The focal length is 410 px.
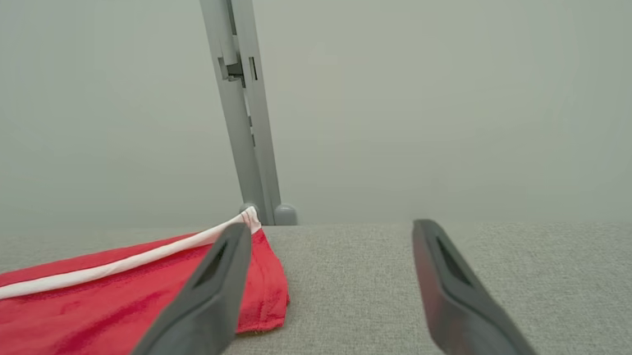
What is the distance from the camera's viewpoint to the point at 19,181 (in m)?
0.81

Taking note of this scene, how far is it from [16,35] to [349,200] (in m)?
0.63

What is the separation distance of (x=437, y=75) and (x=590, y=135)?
258mm

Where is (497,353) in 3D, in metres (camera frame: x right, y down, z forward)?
(0.031, 0.030, 0.067)

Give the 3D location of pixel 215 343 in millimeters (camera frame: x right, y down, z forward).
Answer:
(-21, 35, 84)

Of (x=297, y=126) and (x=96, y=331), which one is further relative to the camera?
(x=297, y=126)

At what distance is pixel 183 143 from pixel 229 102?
0.12 meters

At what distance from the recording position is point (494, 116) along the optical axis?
0.63 metres

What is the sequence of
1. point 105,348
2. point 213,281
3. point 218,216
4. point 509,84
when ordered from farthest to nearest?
point 218,216 > point 509,84 > point 105,348 > point 213,281

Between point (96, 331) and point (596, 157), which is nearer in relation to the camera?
point (96, 331)

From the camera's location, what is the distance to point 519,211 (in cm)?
69.0

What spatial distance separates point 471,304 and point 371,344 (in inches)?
8.11

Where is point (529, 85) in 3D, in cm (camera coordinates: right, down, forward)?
(31.7, -13.5, 60.5)

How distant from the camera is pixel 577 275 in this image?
317 mm

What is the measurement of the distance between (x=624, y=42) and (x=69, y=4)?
83.4cm

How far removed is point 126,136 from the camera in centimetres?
74.1

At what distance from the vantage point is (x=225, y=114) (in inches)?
27.56

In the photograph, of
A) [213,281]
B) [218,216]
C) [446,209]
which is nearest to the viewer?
[213,281]

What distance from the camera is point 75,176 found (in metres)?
0.79

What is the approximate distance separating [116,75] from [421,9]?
50.2cm

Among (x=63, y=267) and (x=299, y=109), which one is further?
(x=299, y=109)

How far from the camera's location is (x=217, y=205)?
77.9 cm

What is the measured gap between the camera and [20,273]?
0.32 metres
